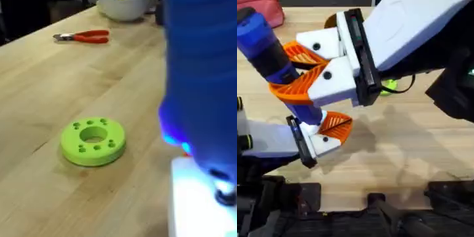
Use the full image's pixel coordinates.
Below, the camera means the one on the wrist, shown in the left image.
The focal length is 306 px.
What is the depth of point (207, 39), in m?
0.074
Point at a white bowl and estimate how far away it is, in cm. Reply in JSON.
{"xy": [122, 1], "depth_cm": 79.5}
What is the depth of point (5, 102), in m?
0.518
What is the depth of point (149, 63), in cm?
65.8
